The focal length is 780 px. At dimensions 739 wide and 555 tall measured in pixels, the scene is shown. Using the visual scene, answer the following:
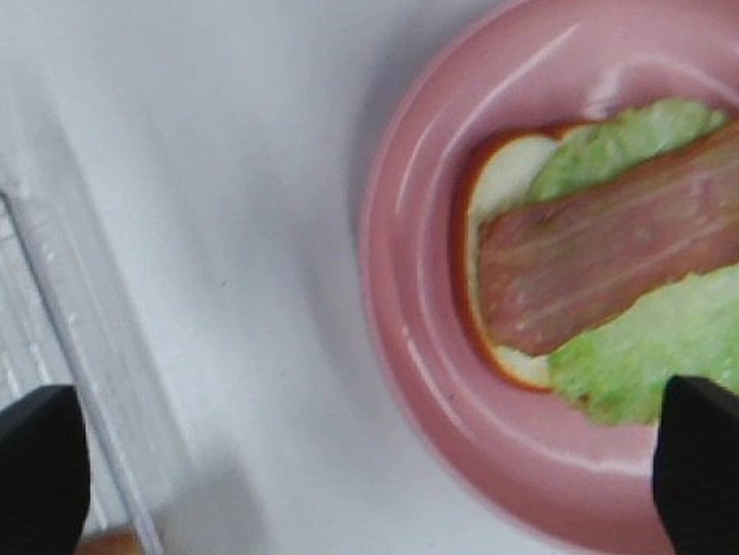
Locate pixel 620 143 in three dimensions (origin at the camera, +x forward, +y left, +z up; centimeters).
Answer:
(26.6, -8.6, 4.6)

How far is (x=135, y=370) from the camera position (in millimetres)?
285

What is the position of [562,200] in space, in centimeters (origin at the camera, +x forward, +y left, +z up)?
(26.4, -6.5, 2.6)

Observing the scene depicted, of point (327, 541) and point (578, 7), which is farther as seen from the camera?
point (327, 541)

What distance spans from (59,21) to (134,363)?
0.124m

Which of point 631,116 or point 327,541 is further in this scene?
point 327,541

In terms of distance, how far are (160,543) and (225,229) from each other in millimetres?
115

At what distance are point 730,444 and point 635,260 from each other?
170mm

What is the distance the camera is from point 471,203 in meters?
0.270

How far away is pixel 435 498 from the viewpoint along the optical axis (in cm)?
30.0

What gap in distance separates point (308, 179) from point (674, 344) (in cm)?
14.1

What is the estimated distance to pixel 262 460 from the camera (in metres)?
0.292

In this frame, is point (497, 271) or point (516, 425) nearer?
point (497, 271)

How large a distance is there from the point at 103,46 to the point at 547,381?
195 mm

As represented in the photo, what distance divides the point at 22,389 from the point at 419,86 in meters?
0.175

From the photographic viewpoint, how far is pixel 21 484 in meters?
0.101

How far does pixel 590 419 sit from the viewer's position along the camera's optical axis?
0.274 metres

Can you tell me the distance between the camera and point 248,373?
289mm

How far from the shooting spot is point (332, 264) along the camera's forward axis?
0.289 metres

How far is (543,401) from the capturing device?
29.3 centimetres

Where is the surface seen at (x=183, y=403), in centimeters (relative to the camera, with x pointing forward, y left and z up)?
(28.8, 6.7, -4.5)
